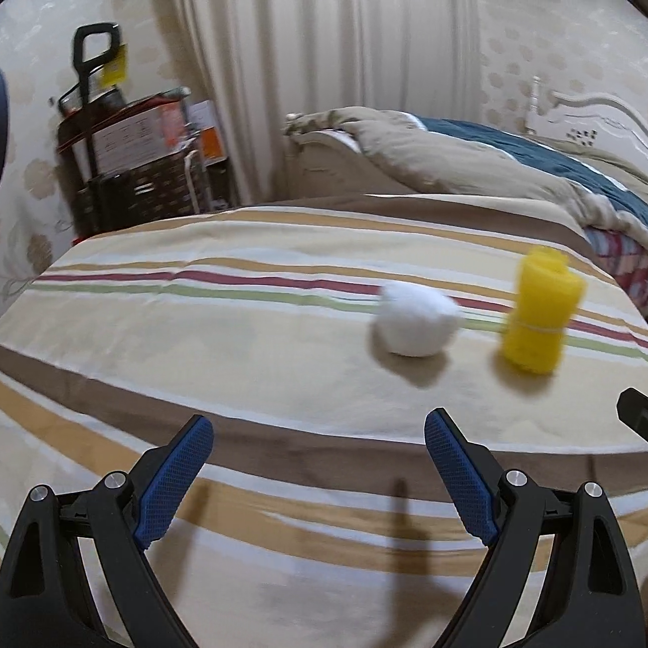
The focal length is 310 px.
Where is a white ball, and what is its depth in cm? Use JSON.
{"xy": [417, 320], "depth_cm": 15.7}
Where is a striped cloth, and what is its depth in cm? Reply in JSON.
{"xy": [317, 527], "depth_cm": 11.3}
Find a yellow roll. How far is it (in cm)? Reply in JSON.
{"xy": [550, 291], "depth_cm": 13.4}
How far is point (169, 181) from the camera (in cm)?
81.8
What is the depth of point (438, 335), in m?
0.154
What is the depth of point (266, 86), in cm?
130.9
